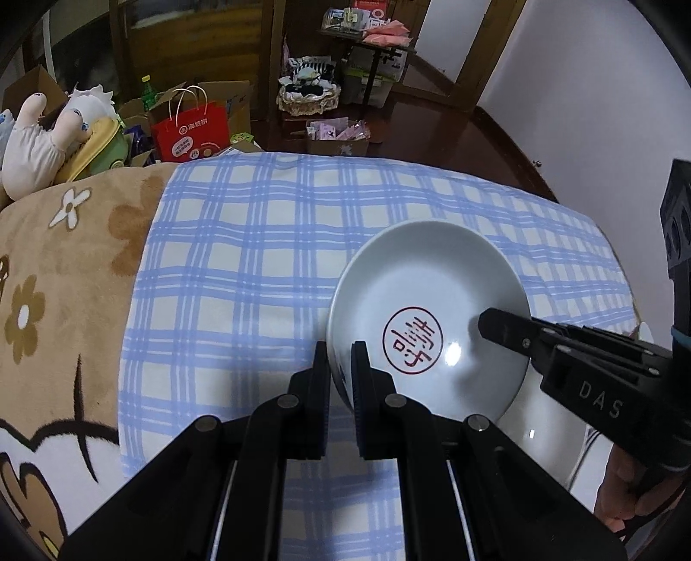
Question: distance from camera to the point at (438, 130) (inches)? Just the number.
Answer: 53.6

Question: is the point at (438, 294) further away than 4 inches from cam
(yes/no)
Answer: yes

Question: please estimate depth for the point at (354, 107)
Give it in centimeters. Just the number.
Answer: 116.1

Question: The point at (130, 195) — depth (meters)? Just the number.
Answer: 0.241

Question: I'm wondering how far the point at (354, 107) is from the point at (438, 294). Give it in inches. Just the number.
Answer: 53.3

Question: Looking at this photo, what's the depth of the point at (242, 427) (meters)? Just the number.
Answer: 0.070

